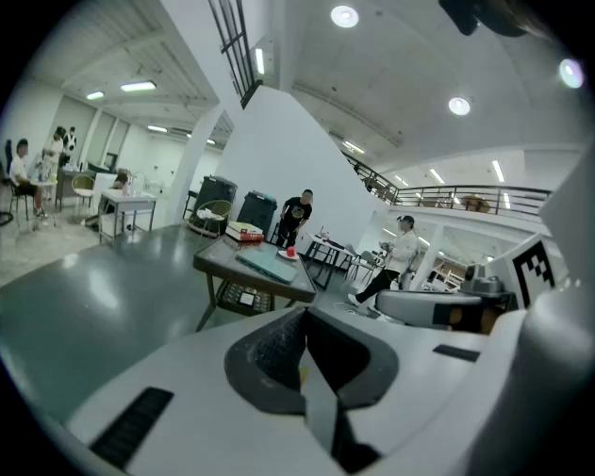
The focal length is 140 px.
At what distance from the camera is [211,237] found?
7.686 ft

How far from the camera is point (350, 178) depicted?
3225 mm

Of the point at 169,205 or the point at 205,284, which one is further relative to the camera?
the point at 169,205

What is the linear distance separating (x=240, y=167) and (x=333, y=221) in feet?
8.004

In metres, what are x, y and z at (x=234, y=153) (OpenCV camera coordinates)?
(-1.382, -1.855, 2.710)

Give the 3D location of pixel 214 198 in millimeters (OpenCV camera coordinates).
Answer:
(-1419, -679, 2205)

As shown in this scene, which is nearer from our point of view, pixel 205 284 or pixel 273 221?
pixel 205 284

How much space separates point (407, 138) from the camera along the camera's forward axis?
3.615 metres

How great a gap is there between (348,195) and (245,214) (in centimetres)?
242.7

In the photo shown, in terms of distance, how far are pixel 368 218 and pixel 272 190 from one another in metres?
2.557

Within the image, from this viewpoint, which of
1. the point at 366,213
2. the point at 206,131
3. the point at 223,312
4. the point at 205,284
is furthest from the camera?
the point at 366,213

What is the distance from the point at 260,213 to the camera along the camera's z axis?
7.876 feet

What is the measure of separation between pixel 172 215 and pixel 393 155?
712.9 centimetres

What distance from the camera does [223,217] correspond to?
6.344ft

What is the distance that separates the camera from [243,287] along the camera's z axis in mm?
1019

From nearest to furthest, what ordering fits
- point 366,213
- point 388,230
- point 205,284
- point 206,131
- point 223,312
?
point 223,312
point 205,284
point 206,131
point 366,213
point 388,230

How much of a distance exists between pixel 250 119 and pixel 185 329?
3.810 m

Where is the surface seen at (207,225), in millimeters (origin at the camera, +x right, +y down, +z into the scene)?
(-1540, -213, 2225)

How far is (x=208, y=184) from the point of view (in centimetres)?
215.3

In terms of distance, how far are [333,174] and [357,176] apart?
0.682m

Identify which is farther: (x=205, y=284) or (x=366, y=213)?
(x=366, y=213)

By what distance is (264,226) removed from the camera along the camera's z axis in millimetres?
2457

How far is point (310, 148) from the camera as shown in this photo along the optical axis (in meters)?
2.918
